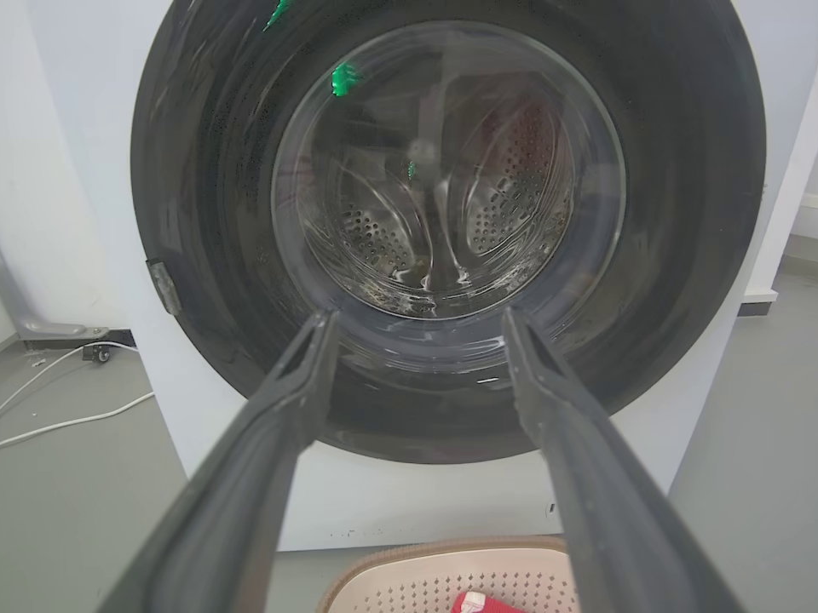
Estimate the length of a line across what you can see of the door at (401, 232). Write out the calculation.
Real size ≈ 49.2 cm
Endpoints: (139, 232), (752, 232)
Size in the image = 752 - 139 = 613 px
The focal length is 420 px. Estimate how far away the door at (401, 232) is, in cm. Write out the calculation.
Distance from the camera = focal length · real size / size in the image = 420 · 49.2 / 613 = 33.7 cm
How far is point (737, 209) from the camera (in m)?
0.328
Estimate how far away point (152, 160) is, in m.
0.302
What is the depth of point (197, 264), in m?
0.343
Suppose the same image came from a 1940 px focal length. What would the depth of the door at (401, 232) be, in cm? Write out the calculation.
Distance from the camera = focal length · real size / size in the image = 1940 · 49.2 / 613 = 155.7 cm
